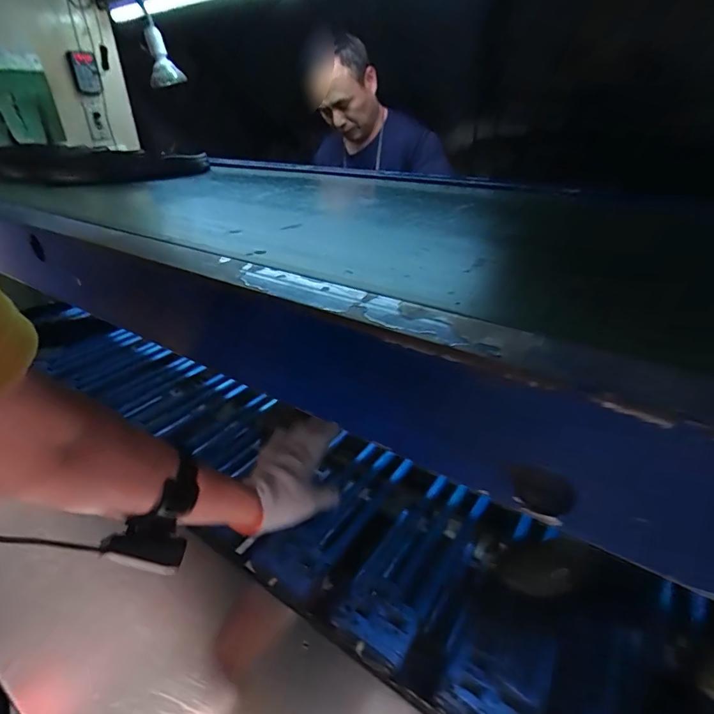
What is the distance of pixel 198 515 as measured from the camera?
454 millimetres

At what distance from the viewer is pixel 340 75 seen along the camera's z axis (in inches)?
43.81

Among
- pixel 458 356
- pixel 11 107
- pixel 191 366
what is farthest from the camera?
pixel 11 107

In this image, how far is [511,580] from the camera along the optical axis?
0.48m

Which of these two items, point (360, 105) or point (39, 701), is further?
point (360, 105)

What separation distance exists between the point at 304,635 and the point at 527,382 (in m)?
0.44

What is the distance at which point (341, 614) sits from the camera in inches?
20.49

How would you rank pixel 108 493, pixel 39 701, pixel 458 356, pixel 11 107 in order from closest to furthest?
pixel 458 356 < pixel 108 493 < pixel 39 701 < pixel 11 107

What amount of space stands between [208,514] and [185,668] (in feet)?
0.54

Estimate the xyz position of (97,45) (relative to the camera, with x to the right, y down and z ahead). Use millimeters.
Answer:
(-716, -858, 1183)

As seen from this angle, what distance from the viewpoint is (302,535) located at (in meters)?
0.61

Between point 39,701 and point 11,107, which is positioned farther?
point 11,107

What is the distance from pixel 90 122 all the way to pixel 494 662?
1.62 meters

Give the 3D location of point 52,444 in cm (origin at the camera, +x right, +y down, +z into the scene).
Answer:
(-22.4, 6.4, 31.5)

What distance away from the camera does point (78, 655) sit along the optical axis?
0.45 metres

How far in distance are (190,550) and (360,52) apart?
1.23 meters

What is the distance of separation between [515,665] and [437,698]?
98 mm

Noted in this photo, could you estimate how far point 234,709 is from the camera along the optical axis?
0.42 m

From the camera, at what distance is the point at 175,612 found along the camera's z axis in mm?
500

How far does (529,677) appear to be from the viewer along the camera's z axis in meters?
0.47

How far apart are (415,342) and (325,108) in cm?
120.0

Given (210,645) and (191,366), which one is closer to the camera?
(210,645)

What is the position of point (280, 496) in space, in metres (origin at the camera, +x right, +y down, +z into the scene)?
(-0.090, 0.163, 0.500)
